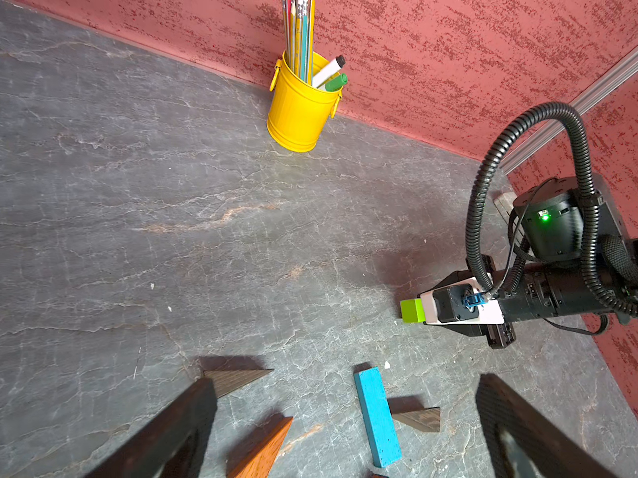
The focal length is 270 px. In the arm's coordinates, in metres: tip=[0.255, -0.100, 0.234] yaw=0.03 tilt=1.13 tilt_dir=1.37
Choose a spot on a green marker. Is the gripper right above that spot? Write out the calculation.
Green marker: pixel (332, 85)
Where the gripper would land: (242, 419)
Error right in the image ≈ 0.028 m
Error up in the image ≈ 0.404 m
Image right, in the arm's axes = (cos(yaw), sin(yaw)) = (cos(0.03), sin(0.03)) = (1.000, 0.030)
Image up, in the arm's axes = (-sin(yaw), cos(yaw)) = (-0.030, 1.000)
Move = error right * image right + error up * image up = 0.028 * (1.000, 0.030) + 0.404 * (-0.030, 1.000) = (0.016, 0.405) m
Target = tip + move = (0.255, -0.100) + (0.016, 0.405) = (0.271, 0.305) m
Length of the move = sqrt(0.016^2 + 0.405^2) = 0.405 m
Lined up (within 0.02 m)? 0.405 >= 0.02, so no
